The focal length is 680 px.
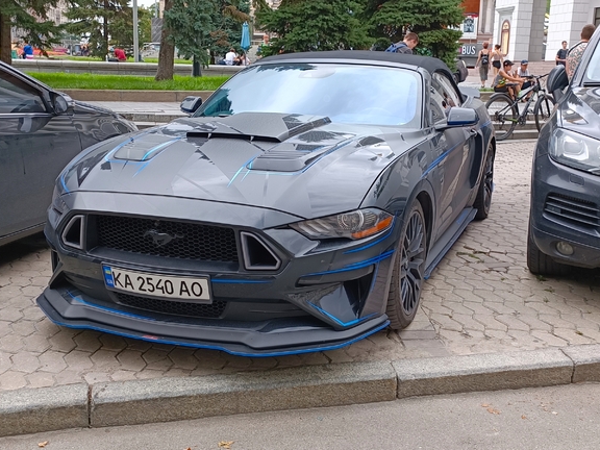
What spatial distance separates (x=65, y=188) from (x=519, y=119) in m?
11.1

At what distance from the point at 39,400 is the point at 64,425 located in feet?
0.52

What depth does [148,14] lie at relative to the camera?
57.3 m

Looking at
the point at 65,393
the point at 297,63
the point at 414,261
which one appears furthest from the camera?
the point at 297,63

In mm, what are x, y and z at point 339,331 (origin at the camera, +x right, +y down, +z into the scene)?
(183, 500, 3168)

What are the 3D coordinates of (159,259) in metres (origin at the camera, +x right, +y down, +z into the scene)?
(-0.66, 0.16, 3.19)

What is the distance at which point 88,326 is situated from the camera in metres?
3.34

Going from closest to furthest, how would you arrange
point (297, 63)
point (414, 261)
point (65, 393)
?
point (65, 393)
point (414, 261)
point (297, 63)

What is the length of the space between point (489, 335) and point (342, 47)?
51.4ft

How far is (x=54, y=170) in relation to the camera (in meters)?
5.09

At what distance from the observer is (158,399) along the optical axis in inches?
123

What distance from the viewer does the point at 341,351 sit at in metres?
3.64

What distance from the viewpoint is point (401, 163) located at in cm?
364

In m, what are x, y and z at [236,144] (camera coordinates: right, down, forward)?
(-0.34, -0.44, 3.71)

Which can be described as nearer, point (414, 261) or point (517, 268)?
point (414, 261)

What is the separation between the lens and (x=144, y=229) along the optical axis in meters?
3.23

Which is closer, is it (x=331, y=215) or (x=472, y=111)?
(x=331, y=215)

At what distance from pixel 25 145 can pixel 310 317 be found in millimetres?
2750

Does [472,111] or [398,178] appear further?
[472,111]

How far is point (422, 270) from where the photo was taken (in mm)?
4078

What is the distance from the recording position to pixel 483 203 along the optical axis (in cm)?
651

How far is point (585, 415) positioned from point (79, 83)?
651 inches

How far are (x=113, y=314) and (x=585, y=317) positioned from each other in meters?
2.84
